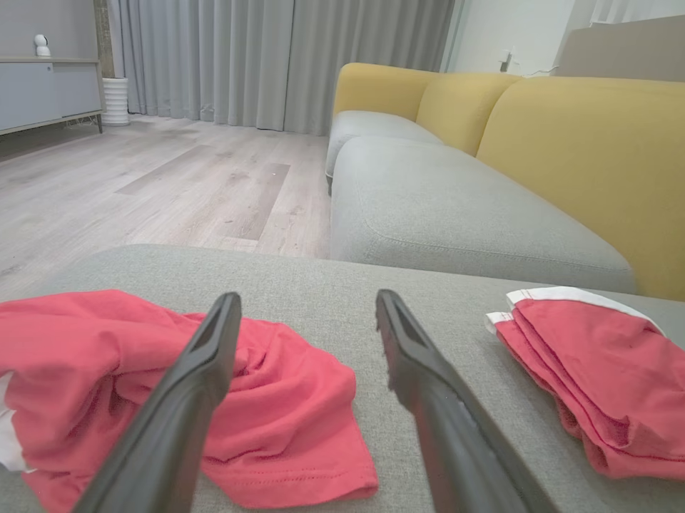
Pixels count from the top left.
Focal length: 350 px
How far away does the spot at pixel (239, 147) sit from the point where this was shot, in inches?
104.9

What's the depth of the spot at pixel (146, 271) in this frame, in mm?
371

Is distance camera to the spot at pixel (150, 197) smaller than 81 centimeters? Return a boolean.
False

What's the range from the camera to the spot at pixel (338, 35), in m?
3.307

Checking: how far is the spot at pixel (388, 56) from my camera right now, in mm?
3411

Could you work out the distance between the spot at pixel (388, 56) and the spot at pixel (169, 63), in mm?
2134

